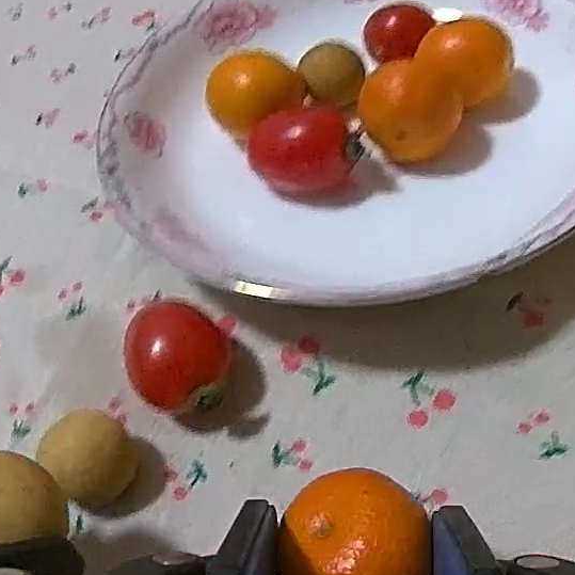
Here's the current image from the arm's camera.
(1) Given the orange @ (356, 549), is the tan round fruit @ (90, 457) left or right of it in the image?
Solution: left
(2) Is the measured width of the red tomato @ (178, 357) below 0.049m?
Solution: yep
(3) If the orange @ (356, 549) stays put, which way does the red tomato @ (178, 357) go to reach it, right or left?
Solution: right
